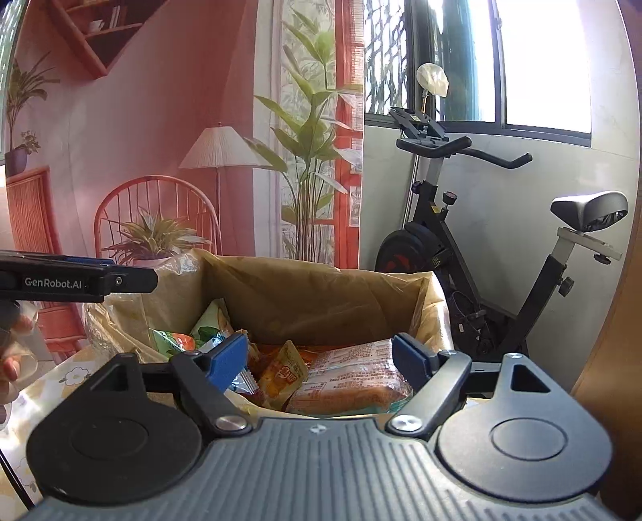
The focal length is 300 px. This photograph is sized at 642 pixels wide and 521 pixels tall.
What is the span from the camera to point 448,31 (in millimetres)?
1188

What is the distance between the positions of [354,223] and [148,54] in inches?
35.35

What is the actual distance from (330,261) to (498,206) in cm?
72.5

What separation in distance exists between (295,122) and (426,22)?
126.6 centimetres

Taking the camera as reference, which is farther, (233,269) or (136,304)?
(233,269)

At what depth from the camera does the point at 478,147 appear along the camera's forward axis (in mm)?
1067

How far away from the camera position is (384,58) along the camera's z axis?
133.7cm

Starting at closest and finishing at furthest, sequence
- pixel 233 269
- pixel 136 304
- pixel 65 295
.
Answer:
pixel 65 295, pixel 136 304, pixel 233 269

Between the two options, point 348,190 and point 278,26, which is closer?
point 278,26

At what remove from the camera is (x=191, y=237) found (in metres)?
0.844

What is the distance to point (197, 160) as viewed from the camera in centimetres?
77.3

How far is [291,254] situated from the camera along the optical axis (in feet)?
3.303

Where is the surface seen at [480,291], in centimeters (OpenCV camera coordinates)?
(71.6, 12.1, 118.8)

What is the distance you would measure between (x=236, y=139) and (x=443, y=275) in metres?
0.844

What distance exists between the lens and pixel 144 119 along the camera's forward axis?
66.6cm

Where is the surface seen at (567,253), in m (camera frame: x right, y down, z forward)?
(0.652, -0.028, 0.580)

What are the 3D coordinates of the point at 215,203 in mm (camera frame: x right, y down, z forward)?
(-306, -179, 842)

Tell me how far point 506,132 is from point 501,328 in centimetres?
80.8

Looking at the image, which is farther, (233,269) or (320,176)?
(320,176)

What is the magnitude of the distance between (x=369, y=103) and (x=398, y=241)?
768 mm

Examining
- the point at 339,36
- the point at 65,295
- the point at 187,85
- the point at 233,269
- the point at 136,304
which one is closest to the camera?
the point at 65,295

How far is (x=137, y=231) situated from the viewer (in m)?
0.765

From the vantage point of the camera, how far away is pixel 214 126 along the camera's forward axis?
76.1 cm
